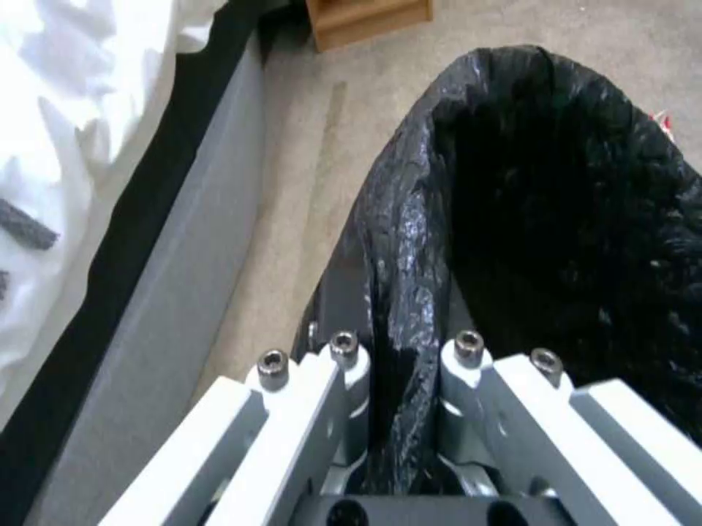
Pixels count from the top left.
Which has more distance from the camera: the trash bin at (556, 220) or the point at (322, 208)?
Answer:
Of the pair the point at (322, 208) and the trash bin at (556, 220), the one farther out is the point at (322, 208).
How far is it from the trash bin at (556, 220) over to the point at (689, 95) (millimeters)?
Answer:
From the trash bin at (556, 220) to the point at (689, 95) it is 791mm.
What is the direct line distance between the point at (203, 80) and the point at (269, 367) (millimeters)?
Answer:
Straight-line distance, the point at (203, 80) to the point at (269, 367): 726mm.
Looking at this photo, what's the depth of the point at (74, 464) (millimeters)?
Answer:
The camera sees the point at (74, 464) at a depth of 407mm.
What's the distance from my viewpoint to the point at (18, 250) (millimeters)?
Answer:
Seen from the camera, the point at (18, 250) lies at a depth of 298mm.
